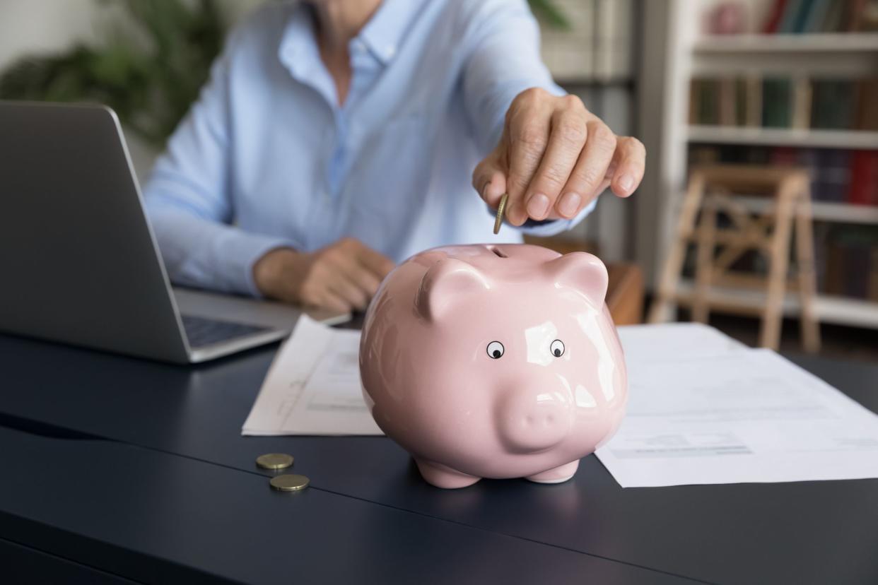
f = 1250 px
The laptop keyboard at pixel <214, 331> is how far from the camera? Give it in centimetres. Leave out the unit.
109.8
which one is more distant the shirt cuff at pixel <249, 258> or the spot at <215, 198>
spot at <215, 198>
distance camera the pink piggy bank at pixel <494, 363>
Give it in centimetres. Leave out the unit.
78.9
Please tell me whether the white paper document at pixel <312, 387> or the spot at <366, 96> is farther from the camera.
spot at <366, 96>
